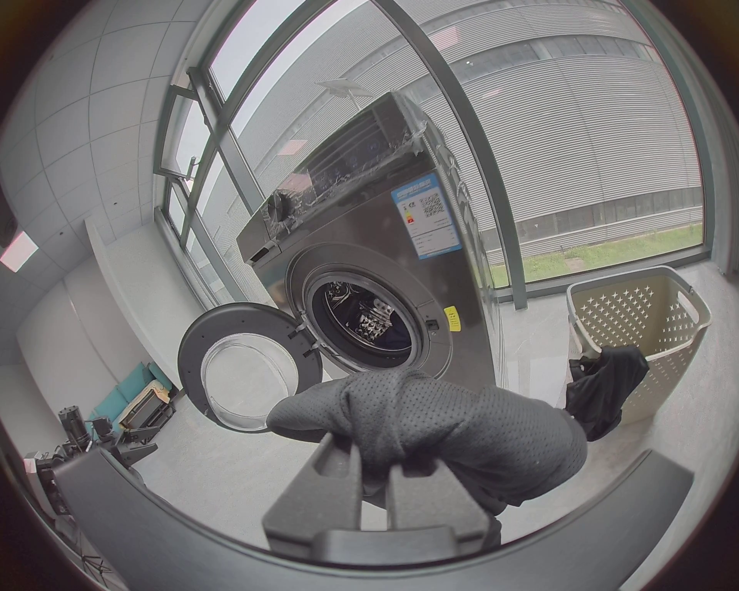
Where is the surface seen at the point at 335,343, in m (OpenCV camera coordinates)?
(-0.102, 0.144, 0.590)

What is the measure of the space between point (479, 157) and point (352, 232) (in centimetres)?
84.3

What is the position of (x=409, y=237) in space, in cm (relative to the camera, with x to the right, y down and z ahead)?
(5.9, -8.4, 28.4)

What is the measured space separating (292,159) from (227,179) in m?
0.870

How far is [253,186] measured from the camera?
129.6 centimetres

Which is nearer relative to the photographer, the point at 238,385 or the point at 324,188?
the point at 324,188

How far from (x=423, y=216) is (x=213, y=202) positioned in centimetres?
252.5

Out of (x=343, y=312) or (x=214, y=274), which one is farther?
(x=214, y=274)

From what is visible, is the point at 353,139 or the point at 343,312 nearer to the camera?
the point at 353,139

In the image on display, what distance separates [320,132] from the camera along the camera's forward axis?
3.135 ft

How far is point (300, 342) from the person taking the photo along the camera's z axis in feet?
1.847

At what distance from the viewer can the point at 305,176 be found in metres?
0.303

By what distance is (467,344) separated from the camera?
0.341 metres

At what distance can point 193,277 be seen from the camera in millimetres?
2858

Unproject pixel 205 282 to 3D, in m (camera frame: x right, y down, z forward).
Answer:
(-2.964, -0.236, 2.988)

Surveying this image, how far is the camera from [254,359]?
512 mm

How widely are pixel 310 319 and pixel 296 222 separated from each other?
0.295 meters

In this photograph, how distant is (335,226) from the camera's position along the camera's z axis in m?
0.333

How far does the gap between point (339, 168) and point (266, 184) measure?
4.739 feet

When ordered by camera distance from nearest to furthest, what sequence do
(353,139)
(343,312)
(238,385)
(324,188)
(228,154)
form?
(353,139), (324,188), (238,385), (343,312), (228,154)

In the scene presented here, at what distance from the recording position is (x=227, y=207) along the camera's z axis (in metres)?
1.674

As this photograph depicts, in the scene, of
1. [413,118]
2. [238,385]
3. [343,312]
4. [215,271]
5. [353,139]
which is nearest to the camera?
[413,118]

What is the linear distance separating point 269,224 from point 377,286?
0.278 m
